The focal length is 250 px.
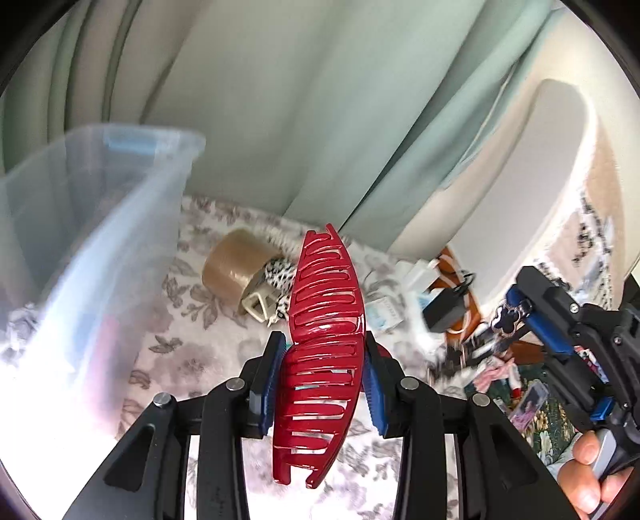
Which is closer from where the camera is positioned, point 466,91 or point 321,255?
point 321,255

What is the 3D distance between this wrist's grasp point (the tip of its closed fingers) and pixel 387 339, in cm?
25.9

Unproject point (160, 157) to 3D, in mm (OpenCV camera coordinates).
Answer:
(-193, -139, 235)

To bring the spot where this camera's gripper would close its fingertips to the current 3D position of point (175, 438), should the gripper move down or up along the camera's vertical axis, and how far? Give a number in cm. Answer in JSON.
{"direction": "down", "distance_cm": 1.8}

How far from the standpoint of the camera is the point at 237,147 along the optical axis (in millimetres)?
338

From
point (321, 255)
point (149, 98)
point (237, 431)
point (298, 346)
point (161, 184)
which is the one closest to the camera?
point (237, 431)

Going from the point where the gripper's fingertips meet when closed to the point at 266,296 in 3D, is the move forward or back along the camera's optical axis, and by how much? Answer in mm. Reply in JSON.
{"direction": "forward", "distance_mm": 149}

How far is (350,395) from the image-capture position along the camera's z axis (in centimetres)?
8.8

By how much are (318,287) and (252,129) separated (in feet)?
1.024

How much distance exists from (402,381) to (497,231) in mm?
376

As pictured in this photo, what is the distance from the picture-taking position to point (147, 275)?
0.632 ft

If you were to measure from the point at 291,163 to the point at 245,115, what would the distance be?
11.5cm

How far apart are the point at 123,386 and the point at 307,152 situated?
399 millimetres

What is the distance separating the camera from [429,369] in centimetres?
34.2

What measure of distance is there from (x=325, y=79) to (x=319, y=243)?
29.0 centimetres

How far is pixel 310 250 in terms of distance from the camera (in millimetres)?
137

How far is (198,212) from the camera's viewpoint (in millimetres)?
390

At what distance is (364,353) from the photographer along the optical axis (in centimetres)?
10.2

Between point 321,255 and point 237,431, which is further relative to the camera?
point 321,255

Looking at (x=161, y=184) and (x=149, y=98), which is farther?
(x=149, y=98)

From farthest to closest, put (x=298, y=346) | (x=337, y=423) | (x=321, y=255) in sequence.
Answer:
(x=321, y=255)
(x=298, y=346)
(x=337, y=423)

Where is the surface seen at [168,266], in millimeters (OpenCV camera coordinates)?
(-196, -5, 282)

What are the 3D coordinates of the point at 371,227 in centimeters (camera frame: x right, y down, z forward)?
(11.2, -8.8, 48.7)

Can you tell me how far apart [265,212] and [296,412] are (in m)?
0.402

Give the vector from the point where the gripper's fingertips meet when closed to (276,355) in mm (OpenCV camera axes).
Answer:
(-16, 1, -32)

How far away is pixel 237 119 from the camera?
302 mm

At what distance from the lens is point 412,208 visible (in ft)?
1.501
